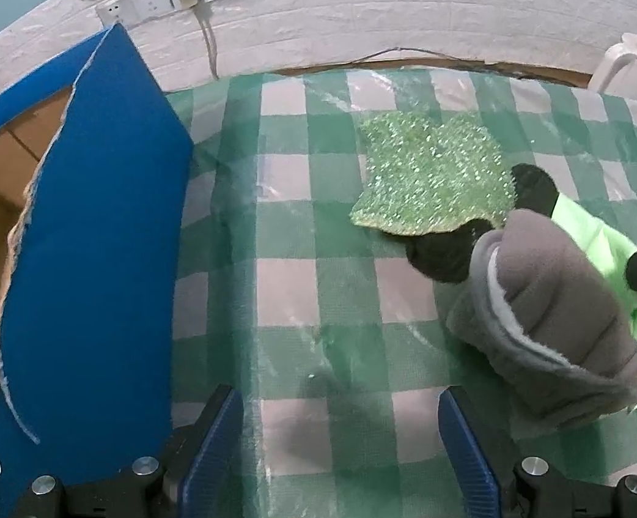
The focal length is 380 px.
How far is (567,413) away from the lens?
4.95 inches

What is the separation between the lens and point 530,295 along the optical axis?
13.9cm

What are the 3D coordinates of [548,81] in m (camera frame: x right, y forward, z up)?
(0.571, 0.747, 0.470)

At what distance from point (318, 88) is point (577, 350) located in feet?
0.727

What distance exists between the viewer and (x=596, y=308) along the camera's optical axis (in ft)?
0.417

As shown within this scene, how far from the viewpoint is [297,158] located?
0.725ft

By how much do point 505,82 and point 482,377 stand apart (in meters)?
0.207

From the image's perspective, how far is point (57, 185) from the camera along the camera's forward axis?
0.113 metres

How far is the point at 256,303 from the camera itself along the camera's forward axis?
18.2 cm

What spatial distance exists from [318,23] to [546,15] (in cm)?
50.4

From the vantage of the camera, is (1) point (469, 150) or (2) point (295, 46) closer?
(1) point (469, 150)

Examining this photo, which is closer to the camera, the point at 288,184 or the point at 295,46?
the point at 288,184

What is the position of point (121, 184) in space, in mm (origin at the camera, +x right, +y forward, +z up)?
(-94, 159, 37)

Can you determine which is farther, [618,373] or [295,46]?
[295,46]

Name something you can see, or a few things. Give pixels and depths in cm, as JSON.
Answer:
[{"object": "green checked tablecloth", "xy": [316, 309], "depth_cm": 18.3}, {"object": "glittery green cloth", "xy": [433, 187], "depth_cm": 16.8}]

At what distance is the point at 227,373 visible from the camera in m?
0.171

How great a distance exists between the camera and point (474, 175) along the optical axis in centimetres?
16.5

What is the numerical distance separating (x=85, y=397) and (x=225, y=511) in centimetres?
8.6
